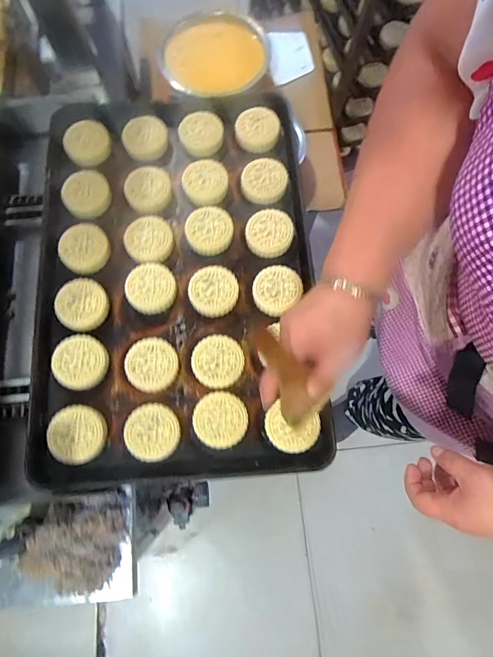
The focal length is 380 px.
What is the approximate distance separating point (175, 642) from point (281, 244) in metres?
1.105

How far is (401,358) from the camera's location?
2.033 feet

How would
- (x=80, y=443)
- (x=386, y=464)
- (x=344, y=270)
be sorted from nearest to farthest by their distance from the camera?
(x=344, y=270) → (x=80, y=443) → (x=386, y=464)

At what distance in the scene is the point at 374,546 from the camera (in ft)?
3.763

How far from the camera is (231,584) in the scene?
107.9cm

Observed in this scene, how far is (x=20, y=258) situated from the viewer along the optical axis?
61.0 centimetres

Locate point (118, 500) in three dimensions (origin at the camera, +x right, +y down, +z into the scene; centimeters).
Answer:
(-17.2, 22.9, 49.6)

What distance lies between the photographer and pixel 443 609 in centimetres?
108.7

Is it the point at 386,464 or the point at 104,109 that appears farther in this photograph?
the point at 386,464

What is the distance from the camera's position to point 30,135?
677 mm

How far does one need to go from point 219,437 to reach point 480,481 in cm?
28.7

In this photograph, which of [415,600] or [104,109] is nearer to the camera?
[104,109]

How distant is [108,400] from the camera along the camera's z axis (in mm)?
530

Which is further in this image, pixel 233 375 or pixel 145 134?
pixel 145 134

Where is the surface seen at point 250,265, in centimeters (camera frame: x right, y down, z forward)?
(0.6, -10.1, 60.5)

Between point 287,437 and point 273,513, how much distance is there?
78.9 cm

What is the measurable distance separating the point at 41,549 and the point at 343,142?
4.108 feet

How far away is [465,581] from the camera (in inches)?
43.92

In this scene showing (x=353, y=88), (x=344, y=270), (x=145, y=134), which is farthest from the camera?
(x=353, y=88)

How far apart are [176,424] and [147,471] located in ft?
0.226

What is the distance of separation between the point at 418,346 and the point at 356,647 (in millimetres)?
955

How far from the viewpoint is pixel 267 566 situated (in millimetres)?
1095

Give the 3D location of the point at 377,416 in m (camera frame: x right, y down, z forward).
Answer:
(0.291, 0.198, 0.855)
